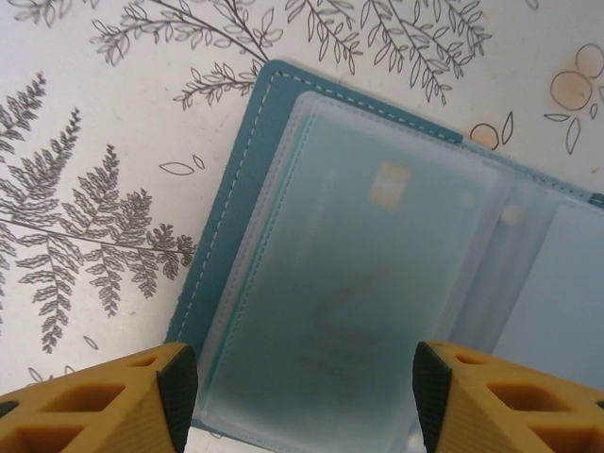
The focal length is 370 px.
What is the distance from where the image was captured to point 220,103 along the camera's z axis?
103 millimetres

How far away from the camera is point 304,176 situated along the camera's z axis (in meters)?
0.100

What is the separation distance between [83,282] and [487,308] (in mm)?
117

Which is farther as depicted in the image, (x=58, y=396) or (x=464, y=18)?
(x=464, y=18)

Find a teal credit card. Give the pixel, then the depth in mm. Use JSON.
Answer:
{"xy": [377, 311], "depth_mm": 105}

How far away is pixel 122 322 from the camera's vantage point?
10.7cm

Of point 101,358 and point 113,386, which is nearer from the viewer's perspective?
point 113,386

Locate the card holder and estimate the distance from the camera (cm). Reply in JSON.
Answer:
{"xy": [220, 235], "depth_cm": 10.3}

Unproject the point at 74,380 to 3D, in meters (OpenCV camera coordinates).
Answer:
(-0.044, 0.030, 0.071)

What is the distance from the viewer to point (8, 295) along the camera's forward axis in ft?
0.342

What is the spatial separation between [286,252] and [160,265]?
3.7 cm

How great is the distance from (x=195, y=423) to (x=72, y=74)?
105 mm

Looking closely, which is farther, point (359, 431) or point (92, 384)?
point (359, 431)

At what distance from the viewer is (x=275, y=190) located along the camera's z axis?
101 millimetres

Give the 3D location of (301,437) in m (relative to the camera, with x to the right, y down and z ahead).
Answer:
(0.000, 0.062, 0.109)

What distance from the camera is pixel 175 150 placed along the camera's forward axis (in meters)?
0.103

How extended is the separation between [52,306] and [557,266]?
0.148 metres

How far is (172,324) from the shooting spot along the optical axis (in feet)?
0.353

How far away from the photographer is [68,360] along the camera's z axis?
10.7 cm
